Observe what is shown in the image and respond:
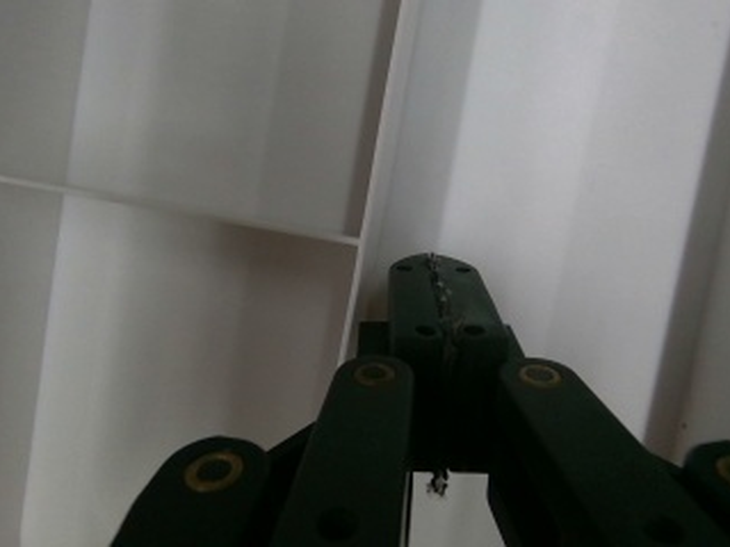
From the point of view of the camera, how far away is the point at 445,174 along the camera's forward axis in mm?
114

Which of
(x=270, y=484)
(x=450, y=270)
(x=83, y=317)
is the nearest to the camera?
(x=270, y=484)

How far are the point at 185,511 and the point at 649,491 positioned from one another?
0.161ft

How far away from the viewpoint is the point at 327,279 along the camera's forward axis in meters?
0.11

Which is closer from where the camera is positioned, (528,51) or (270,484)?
(270,484)

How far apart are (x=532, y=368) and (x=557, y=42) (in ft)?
0.25

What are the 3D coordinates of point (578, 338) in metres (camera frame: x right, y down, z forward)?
(0.050, 0.015, 0.113)

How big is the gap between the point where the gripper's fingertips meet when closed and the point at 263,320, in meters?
0.04

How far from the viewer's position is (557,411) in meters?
0.07

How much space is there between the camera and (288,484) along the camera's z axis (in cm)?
6.6

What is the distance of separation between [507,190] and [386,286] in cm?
3.9

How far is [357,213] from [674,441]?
0.299 feet

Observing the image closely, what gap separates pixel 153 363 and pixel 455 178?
0.276 ft

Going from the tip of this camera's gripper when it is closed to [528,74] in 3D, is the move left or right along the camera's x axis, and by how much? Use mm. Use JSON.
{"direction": "right", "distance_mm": 22}

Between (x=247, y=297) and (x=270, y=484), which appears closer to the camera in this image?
(x=270, y=484)

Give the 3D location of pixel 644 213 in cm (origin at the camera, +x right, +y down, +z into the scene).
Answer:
(6.3, -1.4, 10.9)

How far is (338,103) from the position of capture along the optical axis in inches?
4.47

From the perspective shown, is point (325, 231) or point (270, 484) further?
point (325, 231)

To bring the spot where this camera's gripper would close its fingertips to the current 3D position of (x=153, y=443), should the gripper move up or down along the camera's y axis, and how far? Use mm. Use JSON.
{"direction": "down", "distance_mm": 34}

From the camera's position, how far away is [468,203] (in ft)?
0.37

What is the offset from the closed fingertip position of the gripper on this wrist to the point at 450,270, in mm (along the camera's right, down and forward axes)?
(2, -8, -14)

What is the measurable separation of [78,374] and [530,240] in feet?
0.37

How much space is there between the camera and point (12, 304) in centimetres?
11.1

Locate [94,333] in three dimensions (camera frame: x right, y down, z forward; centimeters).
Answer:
(-6.5, 1.4, 12.1)

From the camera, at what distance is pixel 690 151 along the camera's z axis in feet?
0.35

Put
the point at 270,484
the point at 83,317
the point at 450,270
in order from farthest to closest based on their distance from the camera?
1. the point at 83,317
2. the point at 450,270
3. the point at 270,484

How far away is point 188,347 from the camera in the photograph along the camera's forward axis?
0.12 metres
